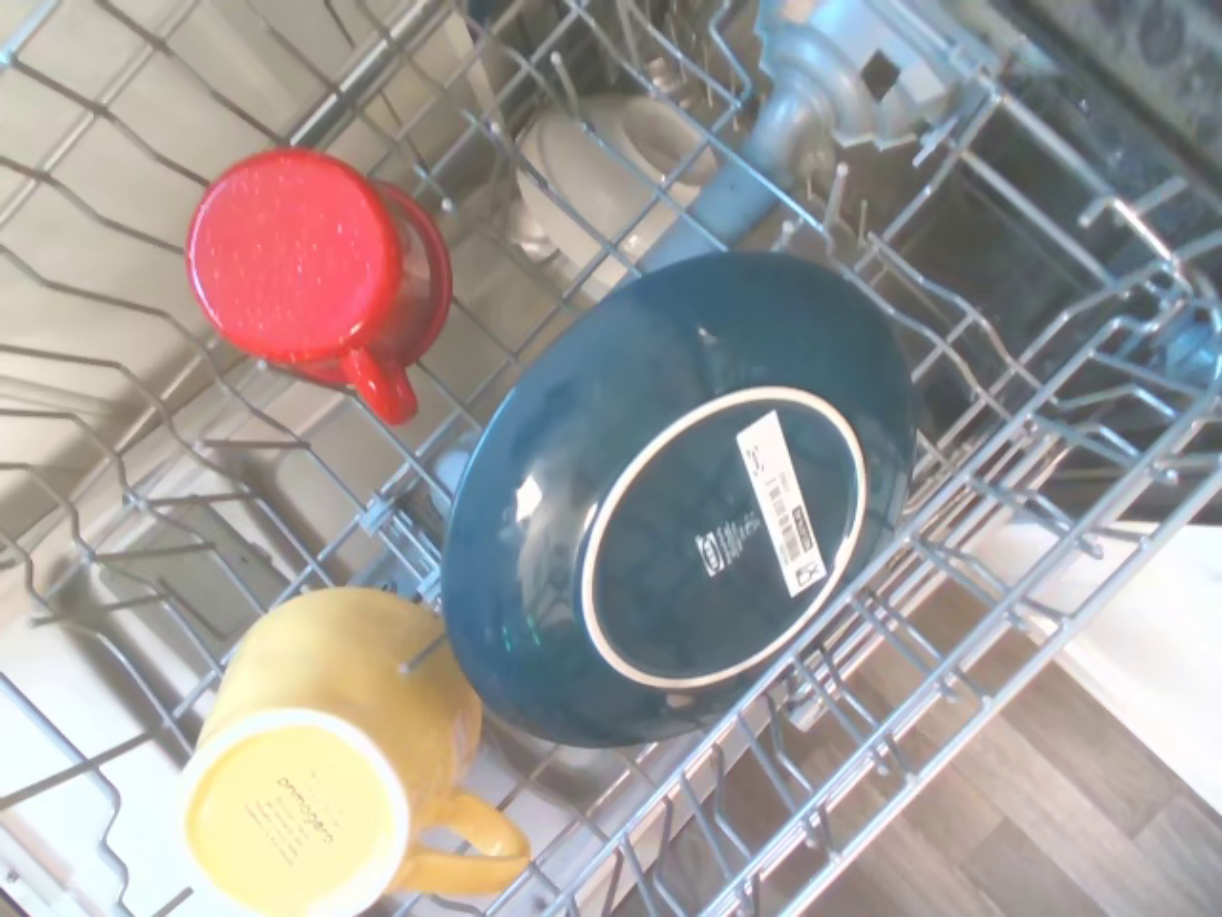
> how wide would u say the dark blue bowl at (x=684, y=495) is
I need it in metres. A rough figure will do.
It measures about 0.20 m.
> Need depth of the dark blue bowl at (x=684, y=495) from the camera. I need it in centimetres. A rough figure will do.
I'd say 40 cm.
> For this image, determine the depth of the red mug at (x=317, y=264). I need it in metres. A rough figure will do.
It's roughly 0.42 m from the lens.
